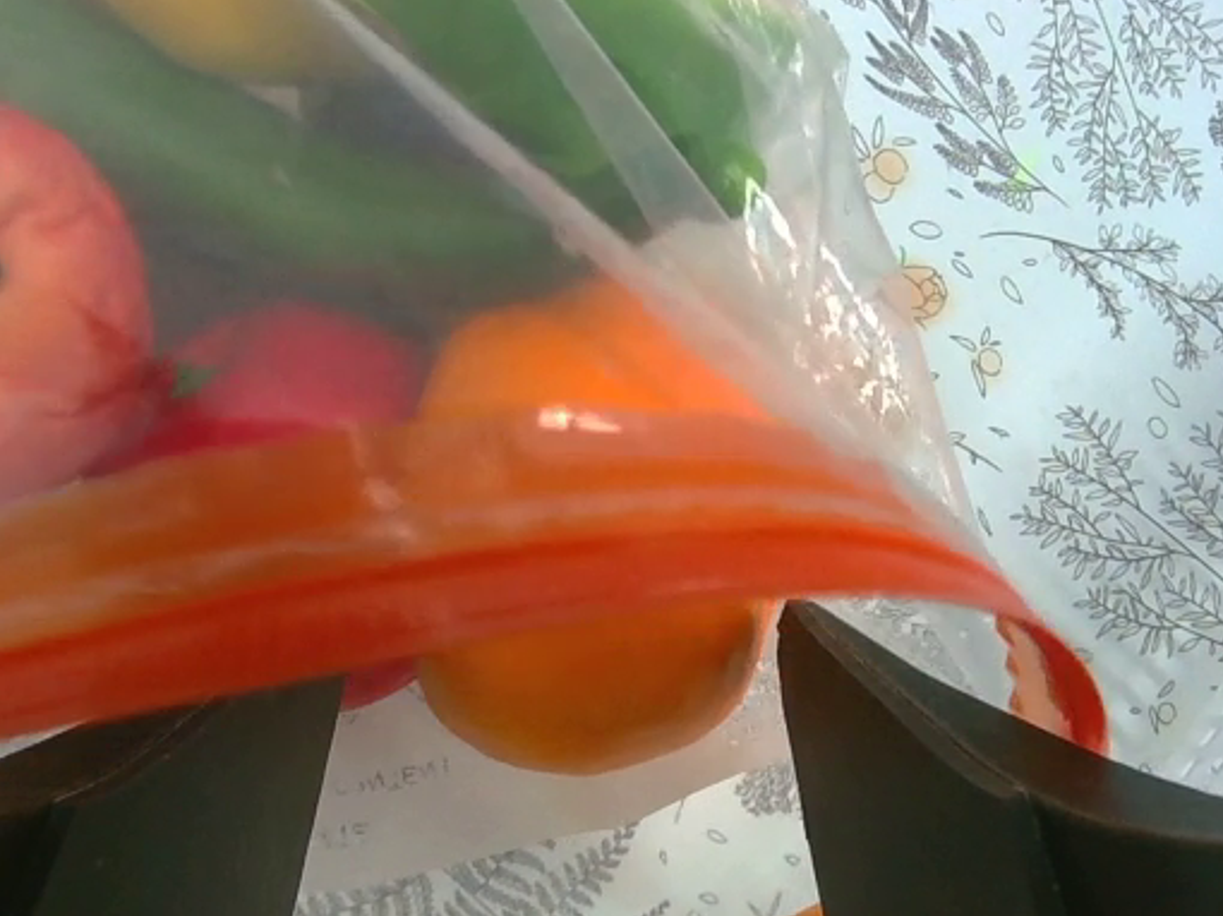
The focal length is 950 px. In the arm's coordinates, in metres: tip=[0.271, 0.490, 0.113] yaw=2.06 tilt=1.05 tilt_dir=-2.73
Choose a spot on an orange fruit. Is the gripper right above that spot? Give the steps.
Orange fruit: at (617, 691)
Where the gripper would land: (558, 625)
Error right in the picture ~ 0.007 m
Error up in the picture ~ -0.010 m
Picture right, in the arm's axes = (cos(yaw), sin(yaw)) = (cos(2.06), sin(2.06)) = (-0.470, 0.883)
Picture up, in the arm's axes = (-sin(yaw), cos(yaw)) = (-0.883, -0.470)
Move = error right * picture right + error up * picture up = 0.007 * (-0.470, 0.883) + (-0.010) * (-0.883, -0.470) = (0.006, 0.011) m
Goal = tip + move = (0.271, 0.490) + (0.006, 0.011) = (0.277, 0.501) m
Distance to move = sqrt(0.006**2 + 0.011**2) = 0.013 m
Lined up (within 0.02 m)? 0.013 < 0.02, so yes
